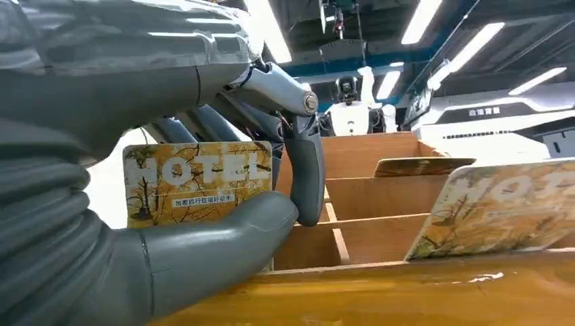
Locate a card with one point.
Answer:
[196,181]

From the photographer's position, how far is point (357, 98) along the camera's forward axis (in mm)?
2020
